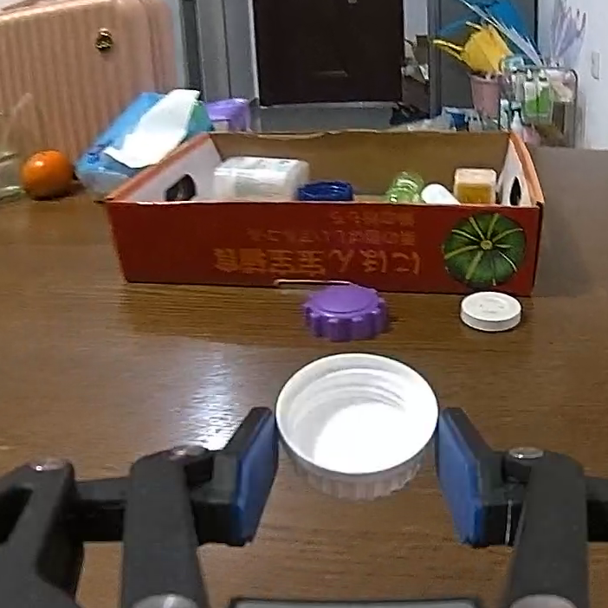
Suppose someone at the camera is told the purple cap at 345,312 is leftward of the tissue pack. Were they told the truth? No
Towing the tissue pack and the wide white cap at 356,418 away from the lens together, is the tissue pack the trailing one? No
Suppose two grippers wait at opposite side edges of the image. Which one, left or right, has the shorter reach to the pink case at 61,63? Left
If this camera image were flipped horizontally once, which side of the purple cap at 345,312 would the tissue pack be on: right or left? Right
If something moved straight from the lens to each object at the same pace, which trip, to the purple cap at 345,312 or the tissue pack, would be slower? The tissue pack
